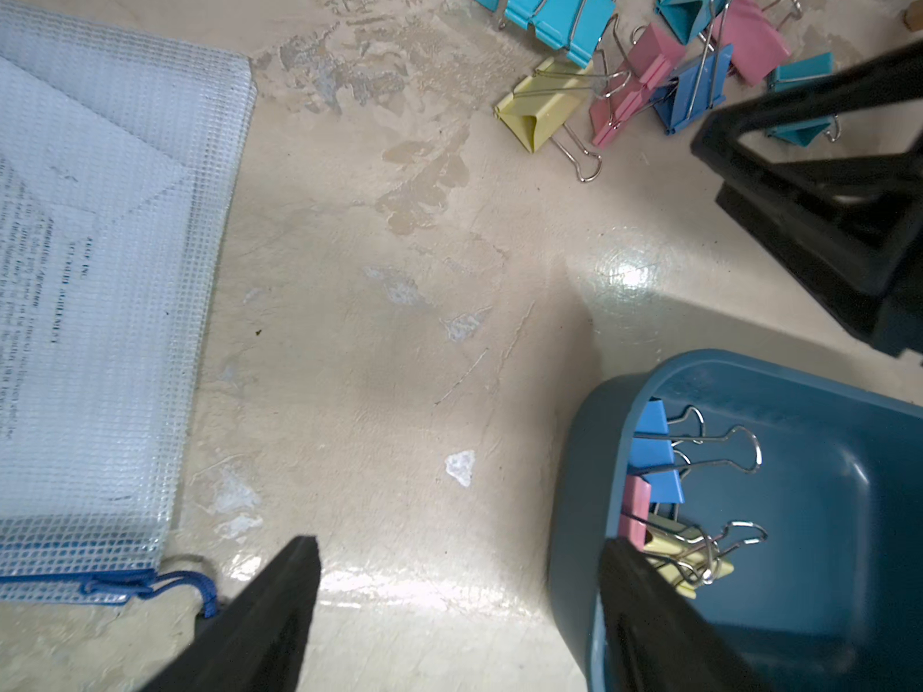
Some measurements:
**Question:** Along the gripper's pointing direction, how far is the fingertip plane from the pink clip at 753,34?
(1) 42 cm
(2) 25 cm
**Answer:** (2) 25 cm

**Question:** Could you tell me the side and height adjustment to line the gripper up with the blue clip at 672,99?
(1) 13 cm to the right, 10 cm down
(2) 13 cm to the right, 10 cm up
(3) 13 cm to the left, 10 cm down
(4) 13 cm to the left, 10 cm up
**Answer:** (2) 13 cm to the right, 10 cm up

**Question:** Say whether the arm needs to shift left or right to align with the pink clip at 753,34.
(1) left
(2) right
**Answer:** (2) right

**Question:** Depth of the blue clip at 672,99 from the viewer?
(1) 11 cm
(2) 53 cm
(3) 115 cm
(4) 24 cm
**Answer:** (4) 24 cm

